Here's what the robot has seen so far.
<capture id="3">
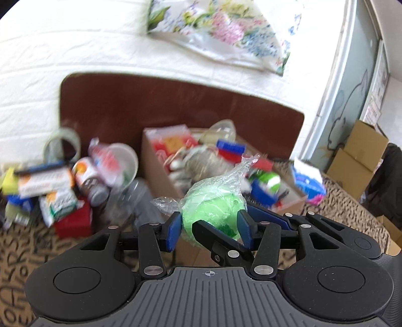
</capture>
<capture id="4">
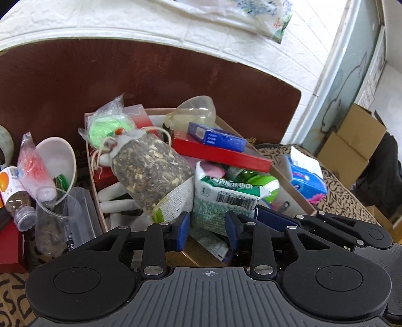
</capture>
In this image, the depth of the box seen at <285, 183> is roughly 29.3 cm.
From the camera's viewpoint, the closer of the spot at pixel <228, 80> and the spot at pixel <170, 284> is the spot at pixel <170, 284>.
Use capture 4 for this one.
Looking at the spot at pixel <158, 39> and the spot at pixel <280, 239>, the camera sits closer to the spot at pixel <280, 239>.
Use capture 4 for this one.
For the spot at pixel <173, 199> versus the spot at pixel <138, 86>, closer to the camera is the spot at pixel <173, 199>.
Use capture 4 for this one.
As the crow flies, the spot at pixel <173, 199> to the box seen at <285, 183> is 21.4 cm.
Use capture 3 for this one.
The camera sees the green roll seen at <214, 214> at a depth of 13.9 cm.
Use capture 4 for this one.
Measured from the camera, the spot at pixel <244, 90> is 43.9 cm away.
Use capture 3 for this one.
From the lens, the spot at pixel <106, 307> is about 3.8 cm away.
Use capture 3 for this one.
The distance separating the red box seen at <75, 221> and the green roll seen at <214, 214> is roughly 26.3 cm.
